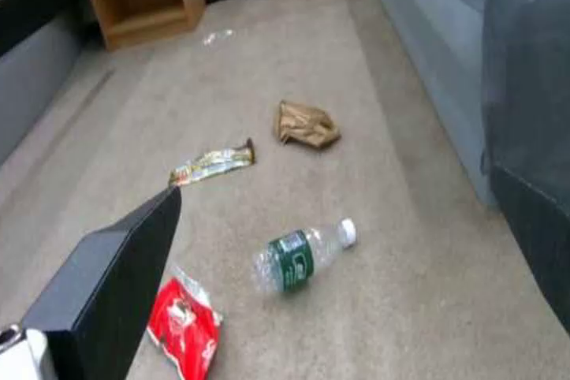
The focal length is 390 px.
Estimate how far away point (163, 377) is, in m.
0.552
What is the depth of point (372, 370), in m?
0.505
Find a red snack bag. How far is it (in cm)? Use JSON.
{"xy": [184, 322], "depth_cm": 55.9}
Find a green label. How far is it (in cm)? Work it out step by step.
Pixel: (291, 247)
Edge pixels: (279, 265), (311, 254)
Apparent size = √((311 − 279)² + (265 − 254)²) = 34 px
Actual size ≈ 5.1 cm
Distance from the camera = focal length × actual size ÷ apparent size = 390 × 5.1 ÷ 34 = 58.5 cm
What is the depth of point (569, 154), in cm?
53.5
